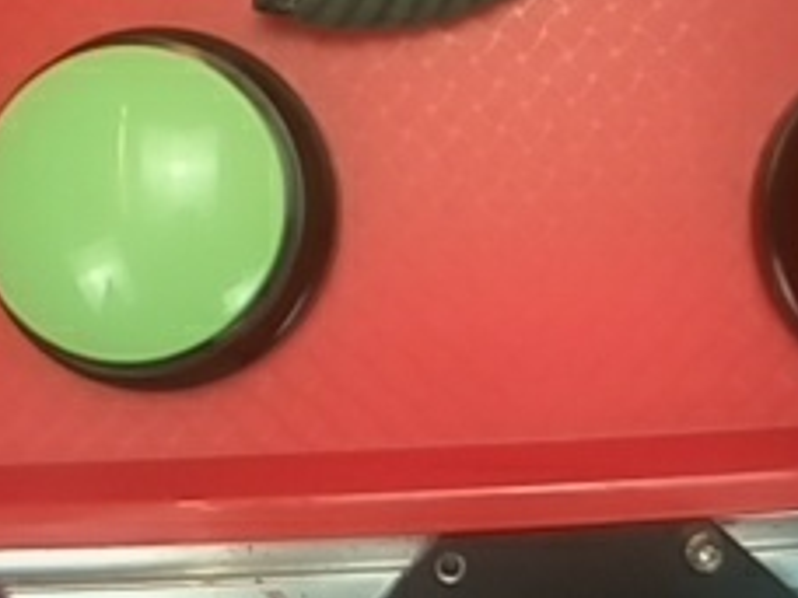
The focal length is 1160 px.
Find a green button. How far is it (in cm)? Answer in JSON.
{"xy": [134, 215], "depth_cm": 24.9}
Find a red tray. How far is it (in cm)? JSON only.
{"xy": [481, 438], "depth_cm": 28.4}
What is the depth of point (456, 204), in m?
0.287
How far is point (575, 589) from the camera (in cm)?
26.3
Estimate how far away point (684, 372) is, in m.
0.286
